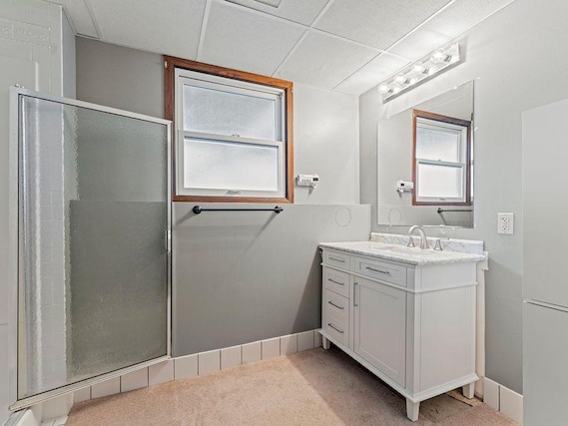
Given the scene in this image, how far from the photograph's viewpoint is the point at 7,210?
4.59 feet

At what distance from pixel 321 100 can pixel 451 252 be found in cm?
166

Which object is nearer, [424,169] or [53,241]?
[53,241]

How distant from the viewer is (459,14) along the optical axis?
1681 mm

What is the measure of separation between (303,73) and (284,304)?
1.93m

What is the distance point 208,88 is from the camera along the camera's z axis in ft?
7.14

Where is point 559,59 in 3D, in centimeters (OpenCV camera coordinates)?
(137, -77, 145)

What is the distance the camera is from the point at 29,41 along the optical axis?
1455 mm

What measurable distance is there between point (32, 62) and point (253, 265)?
184 centimetres

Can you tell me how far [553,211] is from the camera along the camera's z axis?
1075 millimetres

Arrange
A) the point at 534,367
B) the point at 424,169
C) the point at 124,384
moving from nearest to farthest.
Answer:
the point at 534,367, the point at 124,384, the point at 424,169

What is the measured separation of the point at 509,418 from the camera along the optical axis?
1.57 metres

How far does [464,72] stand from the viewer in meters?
1.88

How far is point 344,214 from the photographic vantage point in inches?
100

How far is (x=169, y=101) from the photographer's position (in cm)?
198

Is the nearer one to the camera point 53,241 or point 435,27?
point 53,241

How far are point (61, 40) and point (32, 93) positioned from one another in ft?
1.34

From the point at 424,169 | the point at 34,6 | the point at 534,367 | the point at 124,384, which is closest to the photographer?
the point at 534,367

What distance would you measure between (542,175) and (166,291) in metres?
2.09

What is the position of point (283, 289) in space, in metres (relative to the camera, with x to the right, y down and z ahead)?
(-0.01, 0.64, 2.29)

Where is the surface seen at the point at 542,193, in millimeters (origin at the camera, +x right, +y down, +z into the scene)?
(989, -76, 1107)

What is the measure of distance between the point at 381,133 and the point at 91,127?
224 centimetres
